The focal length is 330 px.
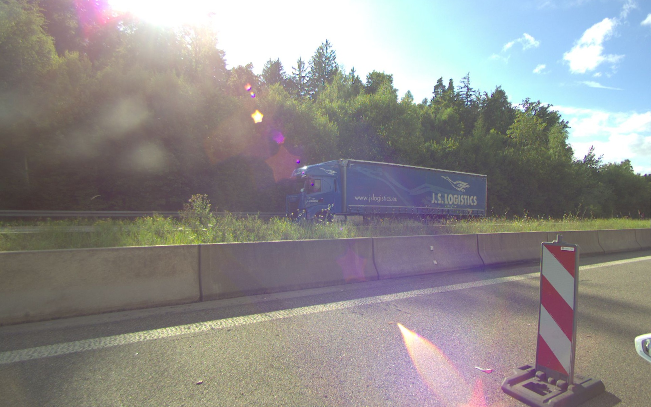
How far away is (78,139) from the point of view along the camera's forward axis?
20835 mm

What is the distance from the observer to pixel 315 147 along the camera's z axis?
98.2ft

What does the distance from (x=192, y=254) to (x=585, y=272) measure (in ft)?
28.7

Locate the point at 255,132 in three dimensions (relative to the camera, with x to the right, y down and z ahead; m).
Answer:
(-5.97, -5.83, 27.38)

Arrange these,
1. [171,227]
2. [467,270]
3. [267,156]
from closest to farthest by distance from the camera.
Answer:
[171,227], [467,270], [267,156]

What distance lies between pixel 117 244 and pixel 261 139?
24.1m

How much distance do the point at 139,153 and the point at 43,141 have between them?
5.15 metres

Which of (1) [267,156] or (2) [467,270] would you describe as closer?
(2) [467,270]

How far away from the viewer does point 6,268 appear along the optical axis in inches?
165

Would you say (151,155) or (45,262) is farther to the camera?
(151,155)

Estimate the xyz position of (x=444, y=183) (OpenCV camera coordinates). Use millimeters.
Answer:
(8524, -1591, 24531)

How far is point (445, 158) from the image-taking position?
43.4 metres

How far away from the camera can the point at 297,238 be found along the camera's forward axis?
6.24 metres

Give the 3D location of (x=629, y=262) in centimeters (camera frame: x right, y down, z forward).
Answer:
(856, 154, 947)

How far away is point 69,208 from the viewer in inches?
861

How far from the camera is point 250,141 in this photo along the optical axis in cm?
2762

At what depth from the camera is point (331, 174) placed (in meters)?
19.5

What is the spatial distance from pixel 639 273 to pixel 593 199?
68281 millimetres

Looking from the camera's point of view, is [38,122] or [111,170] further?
[111,170]

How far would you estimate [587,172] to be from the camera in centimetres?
6635

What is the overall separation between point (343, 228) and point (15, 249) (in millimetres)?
5312

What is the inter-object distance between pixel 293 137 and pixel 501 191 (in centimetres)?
3248

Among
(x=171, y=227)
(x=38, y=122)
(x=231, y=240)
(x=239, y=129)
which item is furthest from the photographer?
(x=239, y=129)
